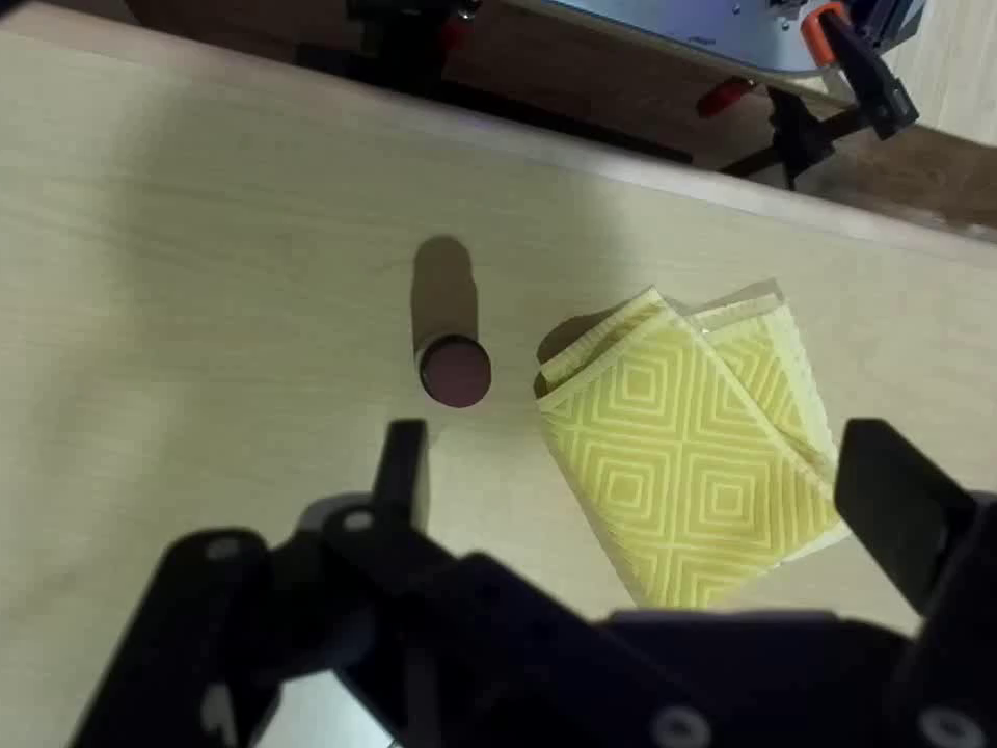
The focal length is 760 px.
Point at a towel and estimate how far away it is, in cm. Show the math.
Pixel: (682, 406)
Opposite edges: (629, 301), (767, 569)
Size in pixels = √((767 − 629)² + (569 − 301)²) = 301 px
Actual size ≈ 22.9 cm
Depth = focal length × actual size / size in pixels = 760 × 22.9 / 301 = 57.8 cm
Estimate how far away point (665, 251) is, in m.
0.576
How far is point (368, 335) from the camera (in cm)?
55.0
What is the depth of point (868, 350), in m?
0.607
